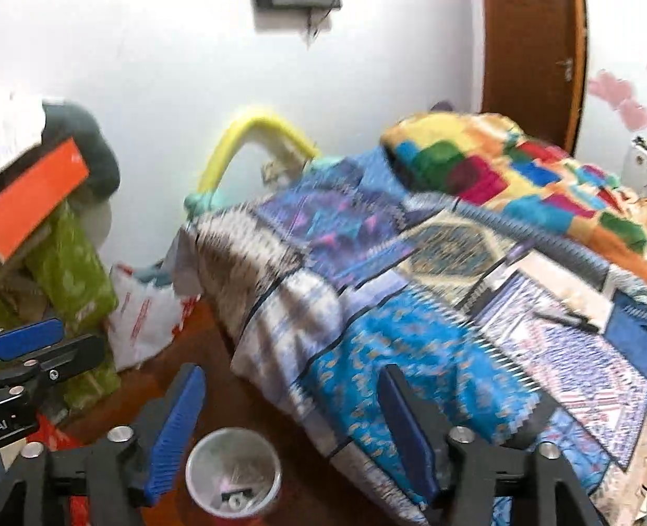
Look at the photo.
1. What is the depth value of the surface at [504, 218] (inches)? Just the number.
25.0
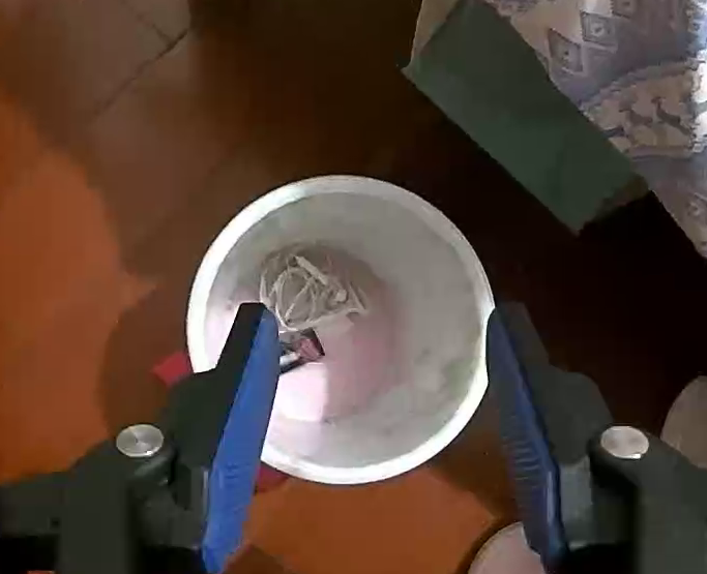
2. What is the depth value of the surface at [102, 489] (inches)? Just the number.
2.9
